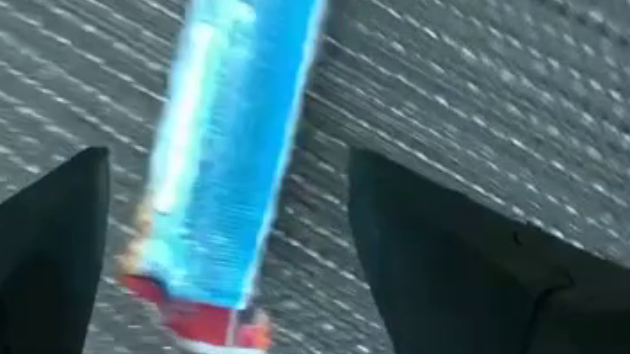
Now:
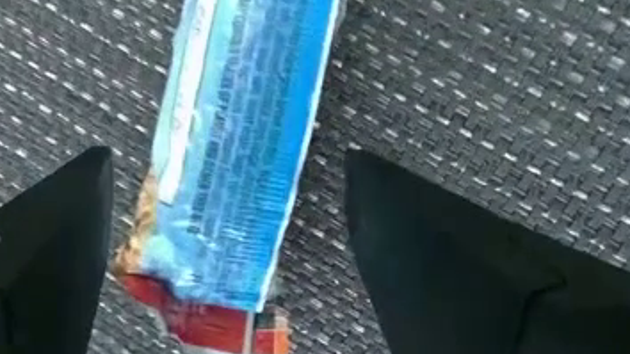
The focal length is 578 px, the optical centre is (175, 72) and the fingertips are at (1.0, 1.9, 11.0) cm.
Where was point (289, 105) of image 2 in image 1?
[270, 130]
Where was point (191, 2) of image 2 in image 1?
[186, 40]
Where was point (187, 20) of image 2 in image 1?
[183, 55]
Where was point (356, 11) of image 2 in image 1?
[329, 50]
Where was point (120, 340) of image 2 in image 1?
[116, 337]
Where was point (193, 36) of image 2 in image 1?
[187, 69]
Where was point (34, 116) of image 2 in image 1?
[45, 136]
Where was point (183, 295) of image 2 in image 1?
[177, 294]
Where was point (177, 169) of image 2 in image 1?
[172, 184]
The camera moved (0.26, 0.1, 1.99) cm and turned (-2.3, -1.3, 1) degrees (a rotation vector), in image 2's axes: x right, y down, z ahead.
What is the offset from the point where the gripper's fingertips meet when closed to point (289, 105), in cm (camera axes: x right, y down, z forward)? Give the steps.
Match in image 1: (270, 130)
Lens distortion: small
With the camera's turn undone = (270, 130) rotated by (2.3, 1.3, -1) degrees = (284, 105)
Shift in x = 284 − 289 = -5 px, too small to triangulate
Depth ≈ 11.3 cm
Right of the camera = (x − centre x) × depth ÷ focal length = (289 − 175) × 11.3 ÷ 578 = 2.2 cm
Down from the camera = (y − centre y) × depth ÷ focal length = (105 − 72) × 11.3 ÷ 578 = 0.6 cm
From the fingertips = (right, down, depth) − fingertips = (2.2, 0.6, 11.3) − (1.0, 1.9, 11.0) = (1.2, -1.3, 0.3) cm
Between the fingers? maybe
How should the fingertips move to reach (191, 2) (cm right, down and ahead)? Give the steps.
Match in image 1: (186, 40)
Lens distortion: small
With the camera's turn undone = (186, 40) rotated by (2.3, 1.3, -1) degrees = (198, 16)
Shift in y = 16 − 2 = 14 px
Pixels from centre = 16 − 72 = -56 px
Depth = (focal length × move down − pixels from centre × move ahead) ÷ shift = (578 × 0.1 − (-56) × 1.99) ÷ 14 = (57.8 − (-111.44)) ÷ 14 = 169.24 ÷ 14 = 12.1 cm
Right of the camera = (x − centre x) × depth ÷ focal length = (191 − 175) × 12.1 ÷ 578 = 0.3 cm
Down from the camera = (y − centre y) × depth ÷ focal length = (2 − 72) × 12.1 ÷ 578 = -1.5 cm
From the fingertips = (right, down, depth) − fingertips = (0.3, -1.5, 12.1) − (1.0, 1.9, 11.0) = (-0.7, -3.4, 1.1) cm
Between the fingers? no
